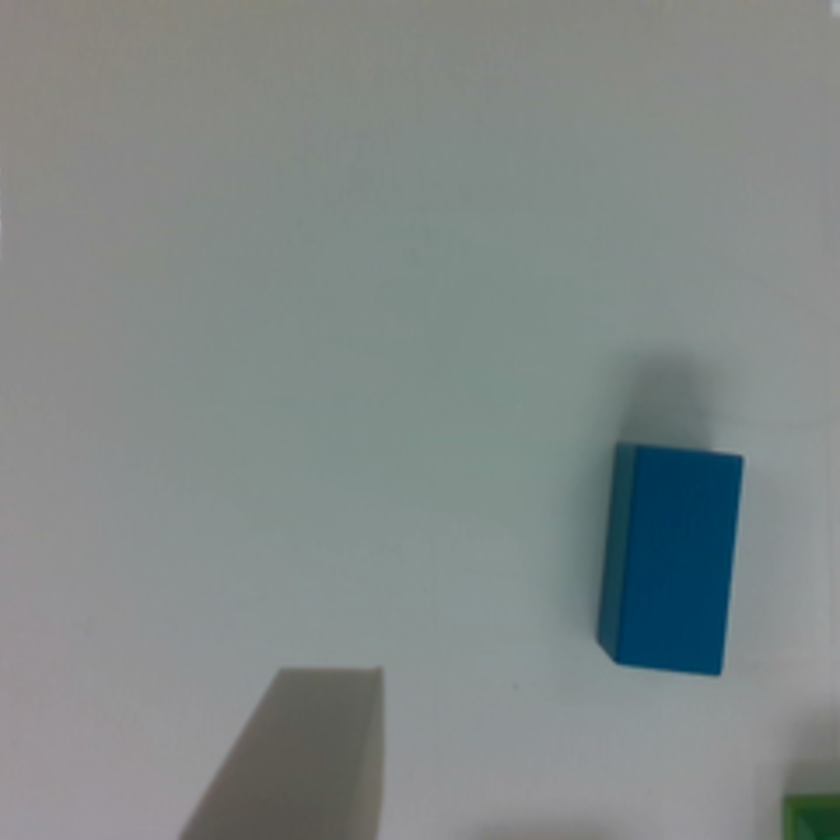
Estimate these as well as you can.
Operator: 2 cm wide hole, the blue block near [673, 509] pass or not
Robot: No
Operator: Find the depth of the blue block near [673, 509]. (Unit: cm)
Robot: 29.2 cm
